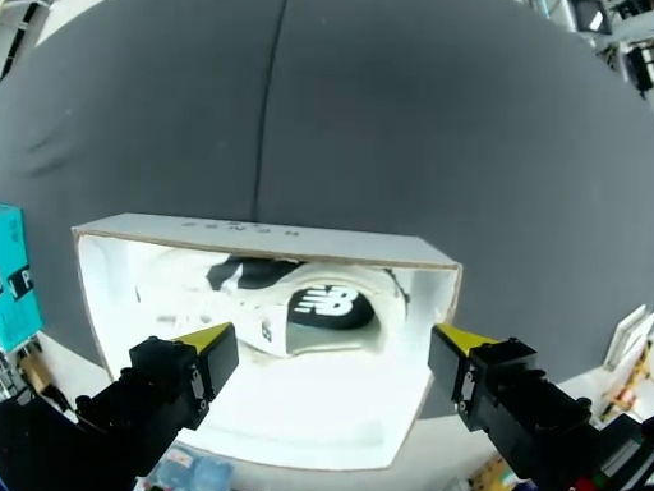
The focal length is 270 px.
Q: How far away does point (x=427, y=382) sit from the point where this was shot? (Unit: centimeters) Round it. Answer in a sentence.
A: Its depth is about 22 centimeters.
Q: Camera distance of point (x=367, y=166)? (Unit: centimeters) Round it. Tell me briefly.
A: Maybe 27 centimeters.
Q: How far away from the viewer does point (x=350, y=82) sit? (Unit: centimeters) Round it. Tell me briefly.
A: Estimated at 25 centimeters.
Q: Who's closer to the camera, point (x=207, y=173) or point (x=428, y=261)? Tell me briefly.
A: Point (x=428, y=261), I think.
Q: how far is point (x=367, y=166) from point (x=350, y=82) in real life
(Unit: centimeters) Round it. Answer in a sentence.
A: I'd say 10 centimeters.
Q: If I'm looking through this camera, how far away is point (x=138, y=54)? (Unit: centimeters) Round it. Tell me briefly.
A: About 23 centimeters from the camera.
Q: depth of point (x=317, y=55)
(Unit: centimeters) Round it. Answer in a sentence.
A: It's roughly 24 centimeters from the lens.
